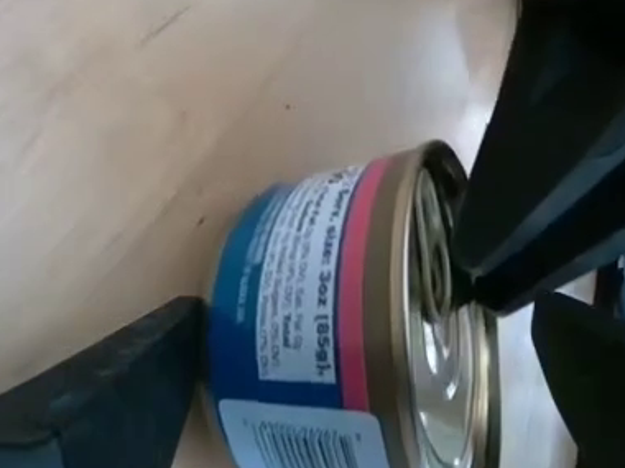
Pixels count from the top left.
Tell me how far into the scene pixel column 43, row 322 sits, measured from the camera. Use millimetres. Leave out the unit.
77
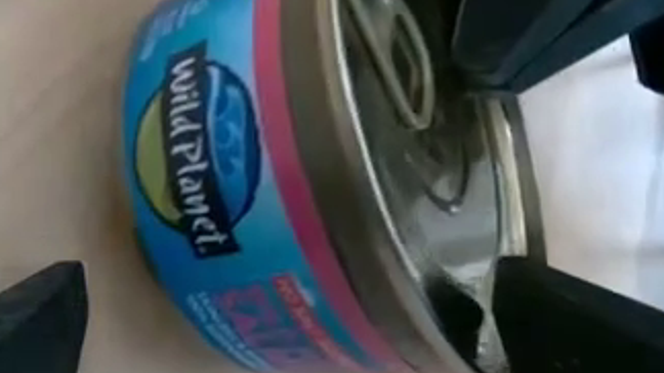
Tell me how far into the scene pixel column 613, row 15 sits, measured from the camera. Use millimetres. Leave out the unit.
147
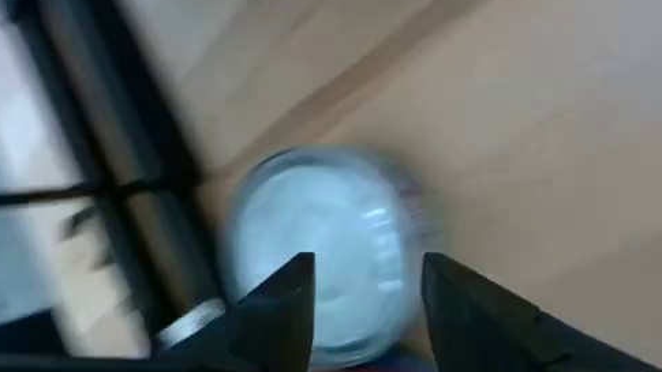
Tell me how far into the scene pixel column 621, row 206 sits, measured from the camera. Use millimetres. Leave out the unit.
141
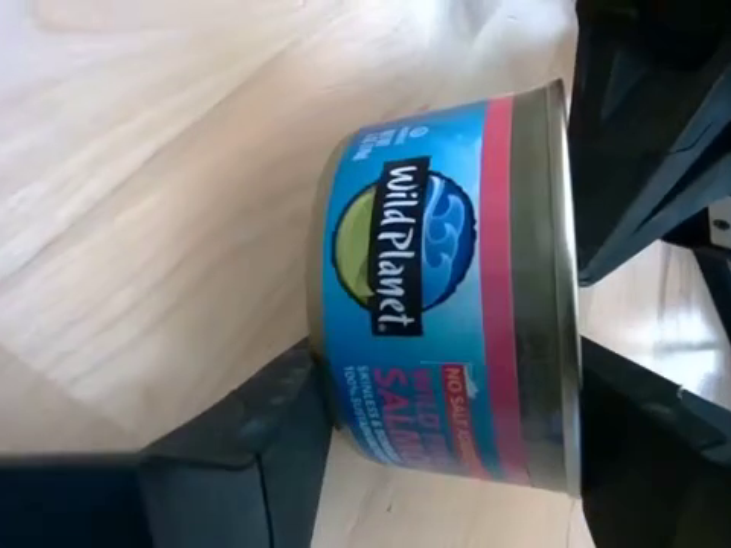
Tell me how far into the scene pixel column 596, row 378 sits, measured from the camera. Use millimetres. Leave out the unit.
77
